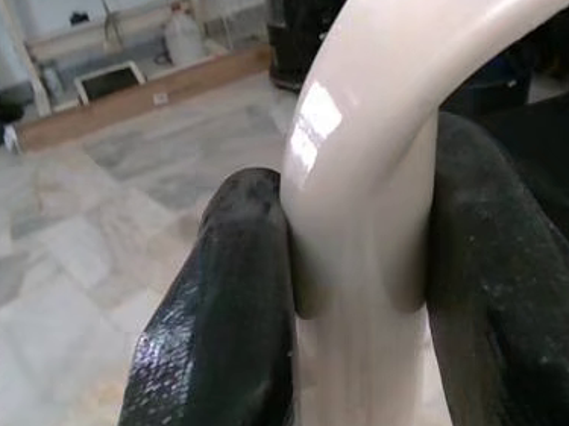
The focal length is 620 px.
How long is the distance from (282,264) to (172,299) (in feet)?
0.050

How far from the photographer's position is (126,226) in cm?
150.4

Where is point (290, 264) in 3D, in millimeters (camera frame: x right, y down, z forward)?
(1, 7, 80)

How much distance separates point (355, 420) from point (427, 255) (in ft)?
0.112

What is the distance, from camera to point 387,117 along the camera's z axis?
66mm

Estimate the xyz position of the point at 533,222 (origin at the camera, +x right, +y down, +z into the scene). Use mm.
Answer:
(29, 1, 70)

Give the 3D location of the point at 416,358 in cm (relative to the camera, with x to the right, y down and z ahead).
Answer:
(2.1, 2.3, 9.8)

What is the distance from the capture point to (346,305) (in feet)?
0.273

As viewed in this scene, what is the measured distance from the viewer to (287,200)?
0.082 meters

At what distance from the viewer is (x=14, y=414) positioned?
1080 mm

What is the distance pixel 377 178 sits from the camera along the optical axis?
7.0 cm

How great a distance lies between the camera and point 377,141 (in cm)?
6.7

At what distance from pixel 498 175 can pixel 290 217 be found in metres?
0.028

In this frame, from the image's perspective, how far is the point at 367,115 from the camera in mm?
67

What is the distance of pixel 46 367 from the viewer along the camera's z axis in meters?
1.157
